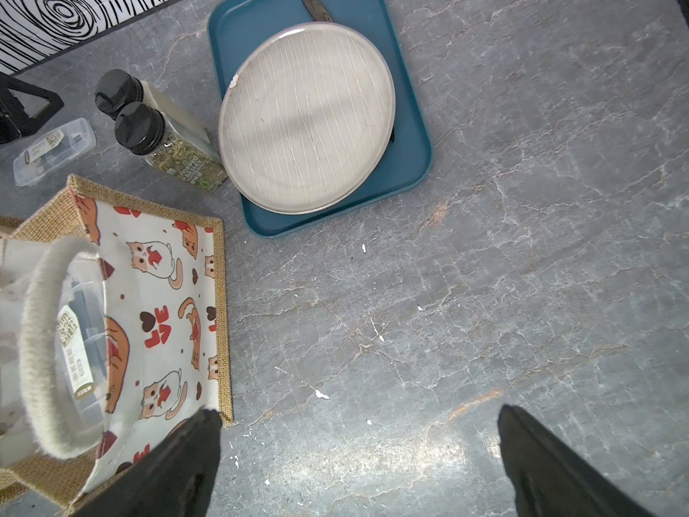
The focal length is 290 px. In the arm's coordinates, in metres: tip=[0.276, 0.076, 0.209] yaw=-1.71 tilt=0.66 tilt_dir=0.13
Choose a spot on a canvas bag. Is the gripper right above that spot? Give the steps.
Canvas bag: at (163, 304)
Where the gripper would land: (402, 347)
Offset right in the picture ≈ -0.196 m
Offset up in the picture ≈ 0.036 m
Picture right, in the arm's axes = (cos(yaw), sin(yaw)) = (cos(-1.71), sin(-1.71)) = (-0.139, -0.990)
Picture up, in the arm's axes = (-sin(yaw), cos(yaw)) = (0.990, -0.139)
Move = offset right × picture right + offset up × picture up = -0.196 × (-0.139, -0.990) + 0.036 × (0.990, -0.139) = (0.063, 0.189) m
New position = tip + move = (0.276, 0.076) + (0.063, 0.189) = (0.339, 0.265) m
Distance to move = √(0.063² + 0.189²) = 0.199 m
Lined up (within 0.02 m)? 0.199 ≥ 0.02, so no
